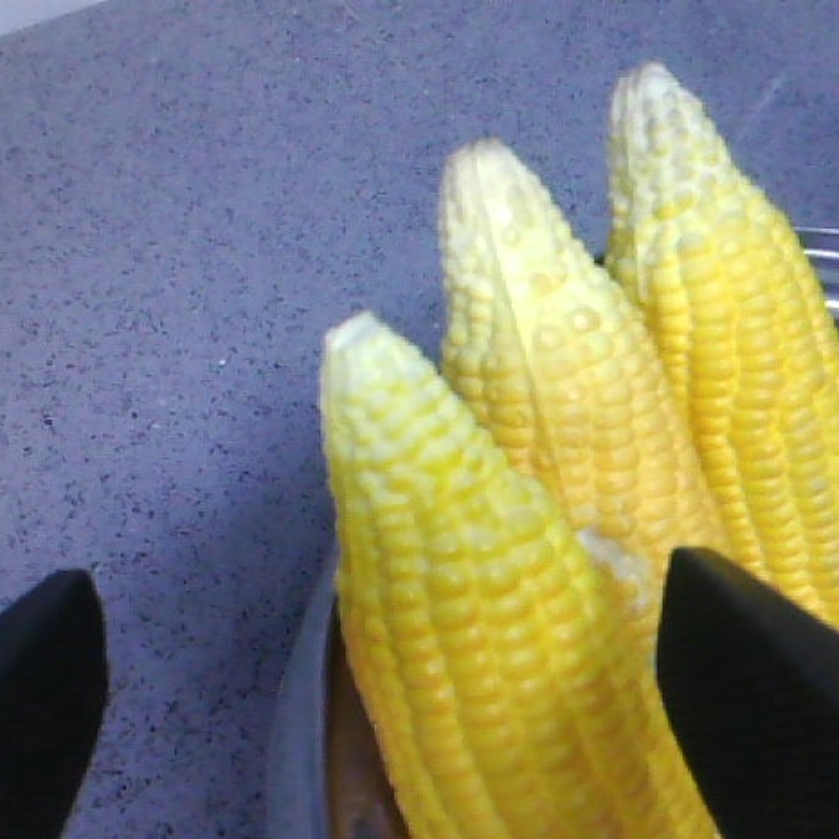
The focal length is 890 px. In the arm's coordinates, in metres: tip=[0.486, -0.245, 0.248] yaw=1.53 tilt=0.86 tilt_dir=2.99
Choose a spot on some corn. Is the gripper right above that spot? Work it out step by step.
Corn: at (505, 685)
Going straight down, the gripper lands at: (373, 629)
Offset right in the image ≈ 0.018 m
Offset up in the image ≈ -0.007 m
Image right, in the arm's axes = (cos(yaw), sin(yaw)) = (cos(1.53), sin(1.53)) = (0.041, 0.999)
Image up, in the arm's axes = (-sin(yaw), cos(yaw)) = (-0.999, 0.041)
Move = offset right × image right + offset up × image up = 0.018 × (0.041, 0.999) + (-0.007) × (-0.999, 0.041) = (0.008, 0.018) m
New position = tip + move = (0.486, -0.245) + (0.008, 0.018) = (0.494, -0.227) m
Length of the move = √(0.008² + 0.018²) = 0.01970 m
Lined up (within 0.02 m)? 0.01970 < 0.02, so yes
